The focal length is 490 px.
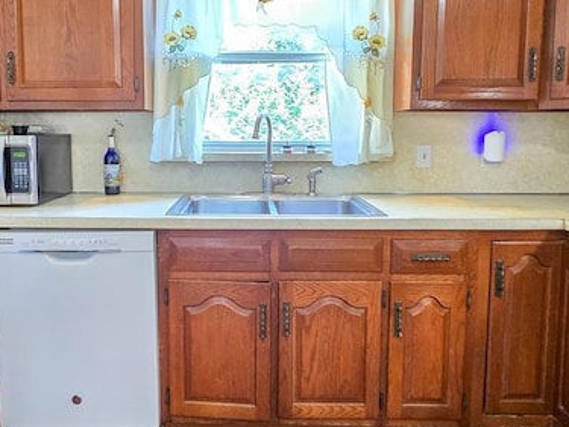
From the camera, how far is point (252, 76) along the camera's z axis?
249 centimetres

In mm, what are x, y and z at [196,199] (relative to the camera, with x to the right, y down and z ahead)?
(-435, -70, 2368)

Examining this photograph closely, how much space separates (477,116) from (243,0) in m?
1.30

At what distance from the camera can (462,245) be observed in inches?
77.8

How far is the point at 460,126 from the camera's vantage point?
2549 mm

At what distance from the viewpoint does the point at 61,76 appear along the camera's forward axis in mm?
2072

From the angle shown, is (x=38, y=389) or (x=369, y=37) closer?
(x=38, y=389)

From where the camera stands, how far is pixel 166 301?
6.32 feet

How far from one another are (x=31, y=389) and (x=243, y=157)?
4.54 ft

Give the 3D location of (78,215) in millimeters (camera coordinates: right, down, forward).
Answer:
(-803, 5, 1841)

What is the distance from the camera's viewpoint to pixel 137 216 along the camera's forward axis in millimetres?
1853

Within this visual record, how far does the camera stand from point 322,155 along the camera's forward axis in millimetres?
2504

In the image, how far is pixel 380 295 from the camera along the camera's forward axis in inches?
77.7

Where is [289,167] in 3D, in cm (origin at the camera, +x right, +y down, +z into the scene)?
(2, -24, 253)

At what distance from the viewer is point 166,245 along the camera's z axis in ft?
6.20

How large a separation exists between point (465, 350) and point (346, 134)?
1056mm

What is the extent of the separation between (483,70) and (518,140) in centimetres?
53

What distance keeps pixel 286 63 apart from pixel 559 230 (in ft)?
4.62

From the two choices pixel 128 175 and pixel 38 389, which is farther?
pixel 128 175

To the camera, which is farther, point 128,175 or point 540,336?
point 128,175

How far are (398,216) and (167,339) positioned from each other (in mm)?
1019
